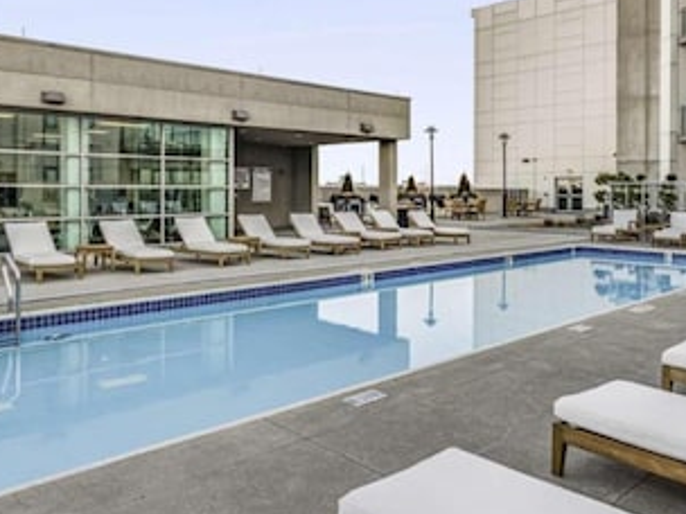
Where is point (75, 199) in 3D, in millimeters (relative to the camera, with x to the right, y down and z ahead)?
(-5119, -1166, 13194)

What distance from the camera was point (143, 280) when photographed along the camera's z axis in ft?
32.2

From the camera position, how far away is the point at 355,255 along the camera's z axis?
12.8 metres

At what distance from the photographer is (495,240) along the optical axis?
15.9 metres

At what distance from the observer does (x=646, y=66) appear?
25.0 metres

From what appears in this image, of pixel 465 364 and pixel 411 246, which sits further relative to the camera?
pixel 411 246

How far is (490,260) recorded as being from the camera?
41.6ft

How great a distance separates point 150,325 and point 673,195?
14339mm

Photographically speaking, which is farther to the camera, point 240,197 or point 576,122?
point 576,122

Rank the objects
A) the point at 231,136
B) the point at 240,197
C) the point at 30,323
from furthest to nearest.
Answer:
the point at 240,197
the point at 231,136
the point at 30,323

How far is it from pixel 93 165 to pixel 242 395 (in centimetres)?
922

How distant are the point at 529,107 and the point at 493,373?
102 feet

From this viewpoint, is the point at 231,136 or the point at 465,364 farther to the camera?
the point at 231,136

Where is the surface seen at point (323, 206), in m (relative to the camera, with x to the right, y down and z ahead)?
(-0.62, -1.89, 23.92)

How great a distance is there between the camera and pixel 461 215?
25.3 metres

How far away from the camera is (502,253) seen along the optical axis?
42.8 ft

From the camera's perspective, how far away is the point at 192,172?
1476 cm

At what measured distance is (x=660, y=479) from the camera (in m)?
3.12

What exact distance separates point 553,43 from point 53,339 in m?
30.9

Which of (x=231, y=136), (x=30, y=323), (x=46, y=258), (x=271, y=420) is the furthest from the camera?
(x=231, y=136)

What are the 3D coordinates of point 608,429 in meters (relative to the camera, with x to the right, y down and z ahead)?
(1.15, 0.73, 2.91)

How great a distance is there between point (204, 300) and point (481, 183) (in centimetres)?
2937

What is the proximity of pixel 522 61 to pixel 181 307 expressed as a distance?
97.6ft
